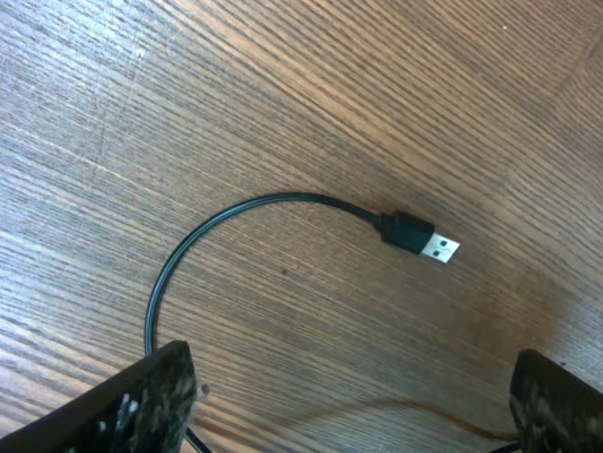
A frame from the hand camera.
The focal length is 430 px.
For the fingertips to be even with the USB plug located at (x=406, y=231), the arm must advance 0.080m.
